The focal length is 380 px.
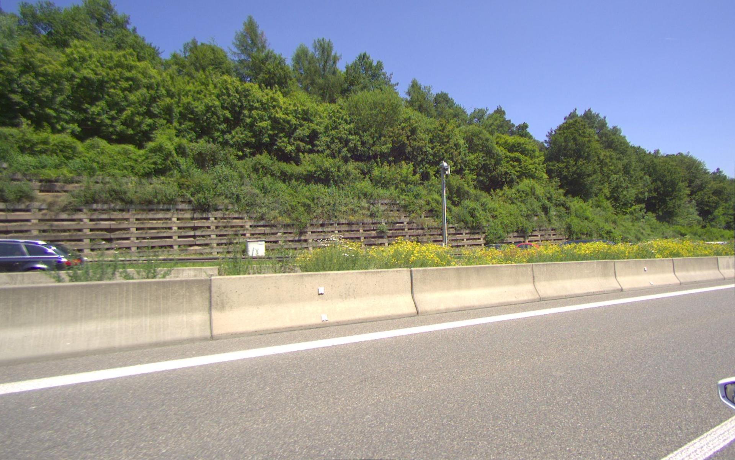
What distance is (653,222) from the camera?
63872 millimetres

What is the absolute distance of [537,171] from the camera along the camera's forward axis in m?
56.2

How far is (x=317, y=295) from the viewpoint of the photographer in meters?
6.11

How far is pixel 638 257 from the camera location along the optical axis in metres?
11.5

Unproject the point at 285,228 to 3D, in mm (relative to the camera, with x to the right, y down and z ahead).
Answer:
(-6580, -338, 29388)

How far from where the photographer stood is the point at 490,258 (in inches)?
333

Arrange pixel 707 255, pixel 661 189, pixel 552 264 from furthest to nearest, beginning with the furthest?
pixel 661 189 → pixel 707 255 → pixel 552 264

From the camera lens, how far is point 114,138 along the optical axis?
3095 centimetres

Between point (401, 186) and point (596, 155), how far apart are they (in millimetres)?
40041

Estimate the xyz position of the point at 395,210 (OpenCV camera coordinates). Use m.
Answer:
(2.37, -1.98, 35.19)

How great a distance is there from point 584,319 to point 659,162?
91.2 m

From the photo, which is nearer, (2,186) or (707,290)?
(707,290)

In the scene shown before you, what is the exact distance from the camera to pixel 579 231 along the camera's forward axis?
49.0m

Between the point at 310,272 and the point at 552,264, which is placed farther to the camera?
the point at 552,264

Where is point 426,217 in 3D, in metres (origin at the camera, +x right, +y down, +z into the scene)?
(5.48, -1.39, 36.84)

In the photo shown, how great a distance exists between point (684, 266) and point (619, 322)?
9150 mm

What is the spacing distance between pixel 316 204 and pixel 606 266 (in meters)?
23.7

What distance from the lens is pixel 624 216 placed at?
209 ft

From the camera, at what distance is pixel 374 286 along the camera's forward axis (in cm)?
665

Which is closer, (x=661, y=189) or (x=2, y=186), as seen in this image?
(x=2, y=186)

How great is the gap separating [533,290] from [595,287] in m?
2.43

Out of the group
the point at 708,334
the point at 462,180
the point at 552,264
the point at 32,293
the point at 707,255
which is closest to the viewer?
the point at 32,293

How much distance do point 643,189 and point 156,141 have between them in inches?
3143
